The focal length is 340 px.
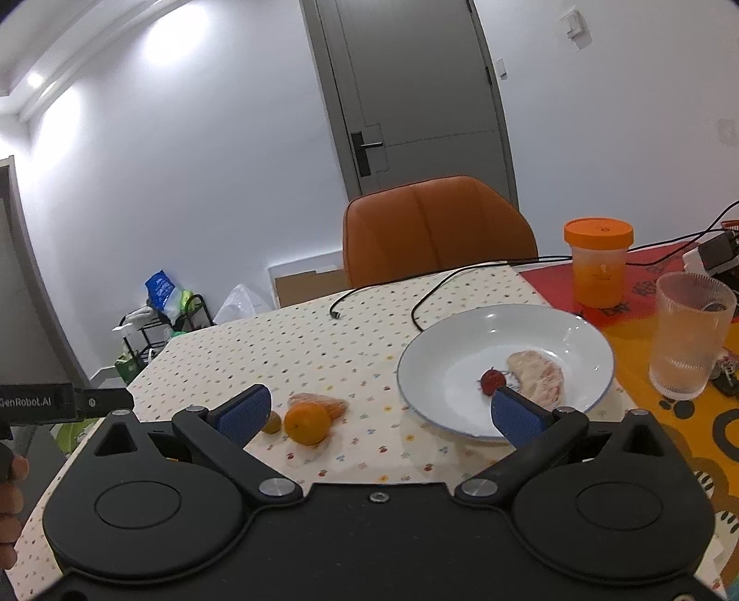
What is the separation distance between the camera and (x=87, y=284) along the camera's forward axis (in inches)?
72.83

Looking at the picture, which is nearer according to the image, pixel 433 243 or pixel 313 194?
pixel 433 243

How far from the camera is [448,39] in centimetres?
136.8

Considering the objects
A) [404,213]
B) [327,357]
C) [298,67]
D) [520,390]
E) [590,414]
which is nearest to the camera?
[590,414]

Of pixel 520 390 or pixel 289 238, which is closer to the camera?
pixel 520 390

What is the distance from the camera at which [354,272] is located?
0.679 meters

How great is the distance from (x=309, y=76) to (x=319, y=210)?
2.371 feet

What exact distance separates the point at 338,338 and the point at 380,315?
7.6 centimetres

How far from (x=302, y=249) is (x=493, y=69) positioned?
55.86 inches

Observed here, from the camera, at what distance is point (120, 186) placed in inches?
63.42

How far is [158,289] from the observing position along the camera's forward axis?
1689 mm

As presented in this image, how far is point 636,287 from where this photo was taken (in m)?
0.424

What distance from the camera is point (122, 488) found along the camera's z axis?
44 millimetres

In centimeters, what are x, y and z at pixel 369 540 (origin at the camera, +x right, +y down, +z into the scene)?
(-0.2, 3.6, 4.4)

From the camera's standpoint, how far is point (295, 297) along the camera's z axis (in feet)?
6.027

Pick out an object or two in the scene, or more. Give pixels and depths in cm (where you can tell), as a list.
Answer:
- orange (306, 422): 29.1 cm
- red fruit (493, 379)
- ribbed glass (691, 332)
- white plate (462, 342): 37.6 cm
- orange-lidded jar (597, 261): 37.6 cm

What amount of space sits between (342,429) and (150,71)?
224.7 centimetres

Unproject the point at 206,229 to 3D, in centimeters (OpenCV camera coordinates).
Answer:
(-98.0, -43.0, 175.0)
